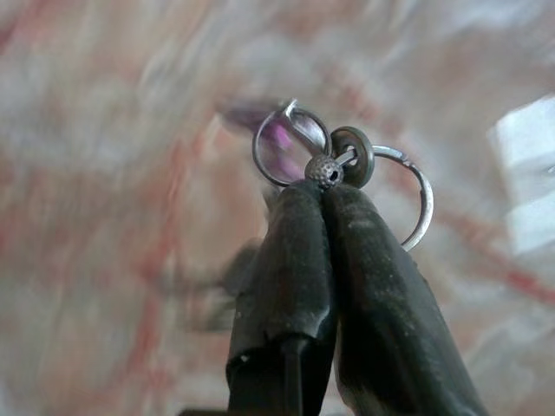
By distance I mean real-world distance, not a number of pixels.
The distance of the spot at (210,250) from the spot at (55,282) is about 7.4 in.
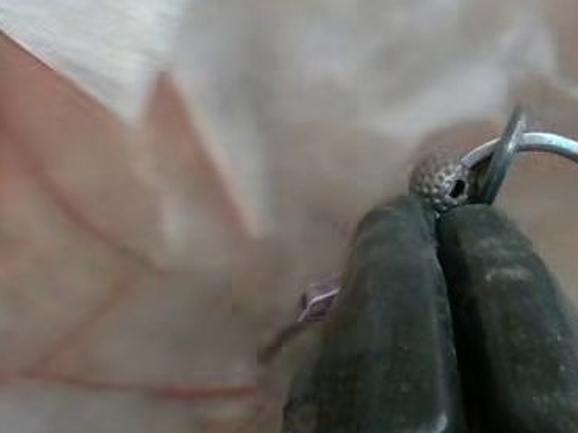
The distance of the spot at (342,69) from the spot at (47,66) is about 2.1 in.
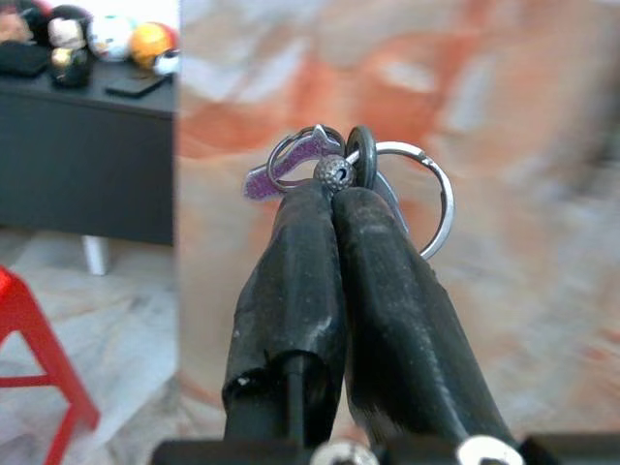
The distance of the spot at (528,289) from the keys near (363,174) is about 6.6 in.
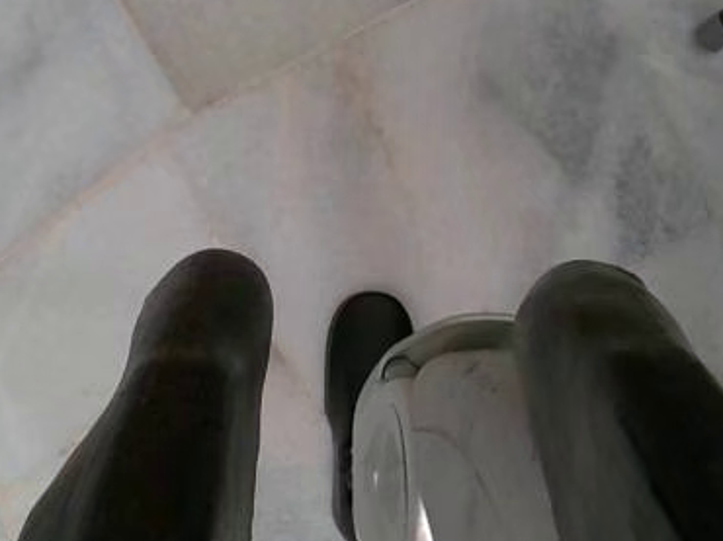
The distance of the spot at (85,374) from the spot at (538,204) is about 15.0 in.
